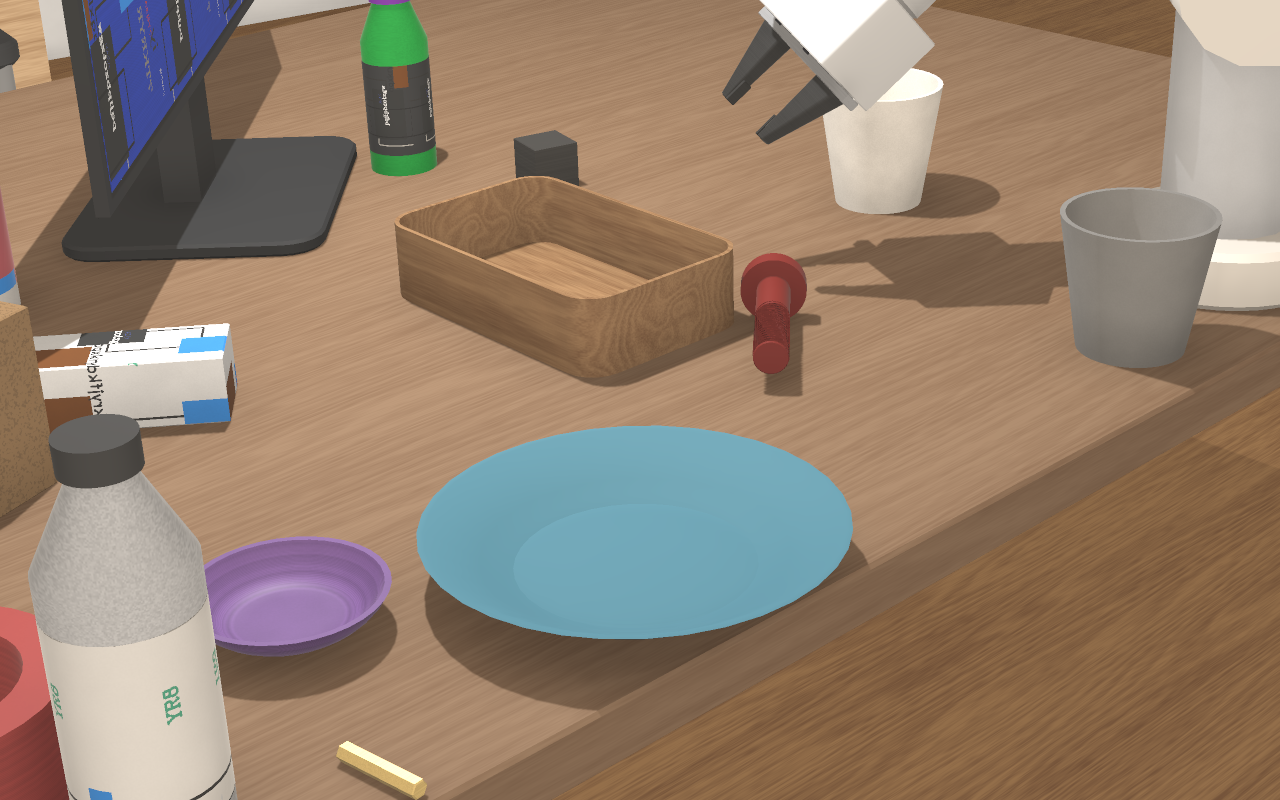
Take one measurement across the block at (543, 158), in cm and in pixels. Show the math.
Actual span ≈ 4.3 cm
Opposite edges: (515, 158), (577, 158)
Span in pixels = 577 - 515 = 62 px
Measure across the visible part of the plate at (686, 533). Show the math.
Actual span ≈ 19.3 cm
Opposite edges: (416, 533), (852, 533)
Span in pixels = 852 - 416 = 436 px
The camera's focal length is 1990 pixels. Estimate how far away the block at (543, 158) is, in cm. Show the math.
Depth = focal length × actual span / span in pixels = 1990 × 4.3 / 62 = 138.0 cm
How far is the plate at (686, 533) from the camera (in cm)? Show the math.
Depth = focal length × actual span / span in pixels = 1990 × 19.3 / 436 = 88.1 cm
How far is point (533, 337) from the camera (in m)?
1.106
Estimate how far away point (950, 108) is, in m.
1.504
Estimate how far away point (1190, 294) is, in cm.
105.9
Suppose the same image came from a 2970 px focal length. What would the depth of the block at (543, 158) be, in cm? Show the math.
Depth = focal length × actual span / span in pixels = 2970 × 4.3 / 62 = 206.0 cm
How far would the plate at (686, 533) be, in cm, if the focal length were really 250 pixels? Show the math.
Depth = focal length × actual span / span in pixels = 250 × 19.3 / 436 = 11.1 cm
